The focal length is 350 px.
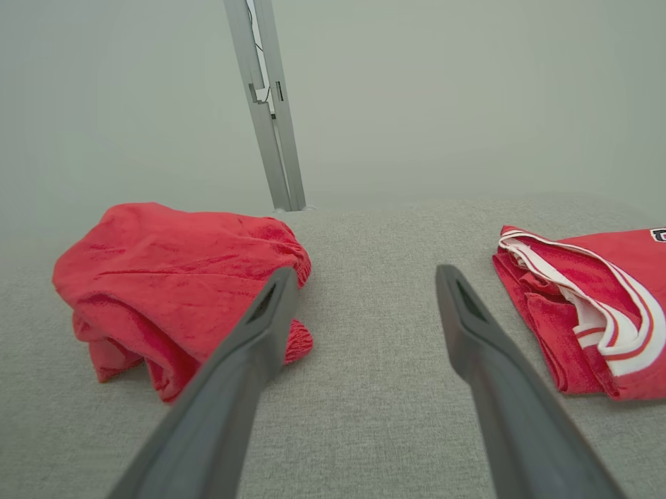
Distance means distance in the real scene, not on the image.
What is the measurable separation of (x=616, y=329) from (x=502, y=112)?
23.20 inches

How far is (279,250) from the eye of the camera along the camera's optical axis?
0.844ft

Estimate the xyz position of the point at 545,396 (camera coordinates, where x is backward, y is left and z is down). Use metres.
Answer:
(-0.064, -0.040, 0.028)

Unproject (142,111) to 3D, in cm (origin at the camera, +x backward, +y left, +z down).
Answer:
(-71.5, 38.6, -28.1)

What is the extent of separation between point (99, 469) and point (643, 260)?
42.0 centimetres

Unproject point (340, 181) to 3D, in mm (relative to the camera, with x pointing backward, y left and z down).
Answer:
(-767, -16, -151)

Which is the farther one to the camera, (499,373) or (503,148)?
(503,148)

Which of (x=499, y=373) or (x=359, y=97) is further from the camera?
(x=359, y=97)

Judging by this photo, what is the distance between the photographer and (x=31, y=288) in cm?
38.1

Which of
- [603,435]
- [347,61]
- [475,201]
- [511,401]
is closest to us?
[511,401]

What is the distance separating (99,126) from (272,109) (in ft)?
1.211

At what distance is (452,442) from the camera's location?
0.198m

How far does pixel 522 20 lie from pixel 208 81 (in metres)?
0.583

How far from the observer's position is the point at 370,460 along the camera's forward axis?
196 mm

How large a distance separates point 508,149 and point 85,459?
0.784 m

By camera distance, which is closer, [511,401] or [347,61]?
[511,401]

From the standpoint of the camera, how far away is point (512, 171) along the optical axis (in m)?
0.726

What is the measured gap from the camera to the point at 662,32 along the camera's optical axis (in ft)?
1.852

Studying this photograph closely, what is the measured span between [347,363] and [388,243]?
162mm

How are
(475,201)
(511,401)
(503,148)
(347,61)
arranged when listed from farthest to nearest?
(503,148) > (347,61) > (475,201) > (511,401)

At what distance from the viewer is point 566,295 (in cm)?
25.5

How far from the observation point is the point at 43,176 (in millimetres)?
809

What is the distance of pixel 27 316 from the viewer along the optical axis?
1.105ft
